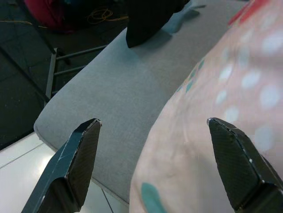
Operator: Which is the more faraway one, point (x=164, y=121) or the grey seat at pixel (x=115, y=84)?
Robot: the grey seat at pixel (x=115, y=84)
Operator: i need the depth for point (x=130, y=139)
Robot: approximately 28.1 centimeters
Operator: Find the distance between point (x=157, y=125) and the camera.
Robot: approximately 28.0 centimeters
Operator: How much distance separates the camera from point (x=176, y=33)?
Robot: approximately 41.6 centimeters
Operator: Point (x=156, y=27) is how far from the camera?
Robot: approximately 38.9 centimeters
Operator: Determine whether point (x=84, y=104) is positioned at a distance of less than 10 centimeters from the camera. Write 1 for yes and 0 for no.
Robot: 0
